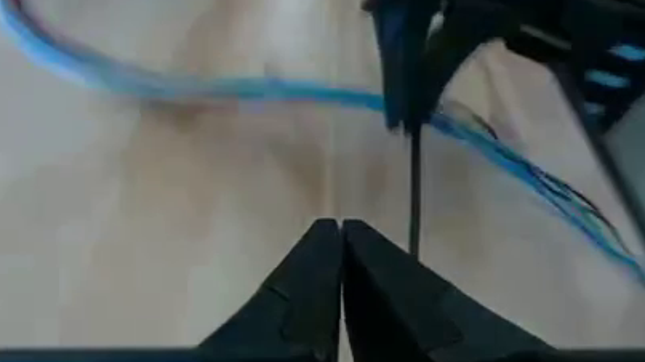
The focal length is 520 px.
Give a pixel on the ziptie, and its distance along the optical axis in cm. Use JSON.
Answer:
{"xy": [413, 204], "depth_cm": 29.5}

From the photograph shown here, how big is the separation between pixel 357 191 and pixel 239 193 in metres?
0.066

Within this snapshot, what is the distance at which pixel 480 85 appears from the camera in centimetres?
41.3

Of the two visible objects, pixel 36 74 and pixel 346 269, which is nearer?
pixel 346 269

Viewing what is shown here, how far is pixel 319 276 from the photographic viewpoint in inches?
3.08

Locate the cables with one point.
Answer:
(256, 93)

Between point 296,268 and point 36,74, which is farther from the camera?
point 36,74

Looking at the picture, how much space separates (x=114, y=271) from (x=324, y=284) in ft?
0.571

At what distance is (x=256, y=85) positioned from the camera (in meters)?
0.324

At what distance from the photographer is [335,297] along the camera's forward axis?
0.238ft

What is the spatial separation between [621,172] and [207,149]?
299mm

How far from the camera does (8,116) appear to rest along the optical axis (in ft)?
0.814

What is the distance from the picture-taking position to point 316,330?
6.2 centimetres

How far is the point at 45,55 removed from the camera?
0.932ft

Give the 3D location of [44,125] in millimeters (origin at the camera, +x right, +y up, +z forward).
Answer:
(-140, 28, 250)

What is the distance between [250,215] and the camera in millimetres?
261

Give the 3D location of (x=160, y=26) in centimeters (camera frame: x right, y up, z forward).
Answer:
(-10.9, 10.4, 33.7)

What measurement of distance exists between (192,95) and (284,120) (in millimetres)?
56

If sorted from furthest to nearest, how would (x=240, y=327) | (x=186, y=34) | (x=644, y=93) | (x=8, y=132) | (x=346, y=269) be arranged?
(x=644, y=93) → (x=186, y=34) → (x=8, y=132) → (x=346, y=269) → (x=240, y=327)
